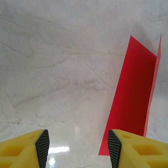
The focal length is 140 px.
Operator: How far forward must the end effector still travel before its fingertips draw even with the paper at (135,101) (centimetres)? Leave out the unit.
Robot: 12.9
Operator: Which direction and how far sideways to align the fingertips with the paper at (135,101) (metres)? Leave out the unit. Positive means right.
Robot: +0.099
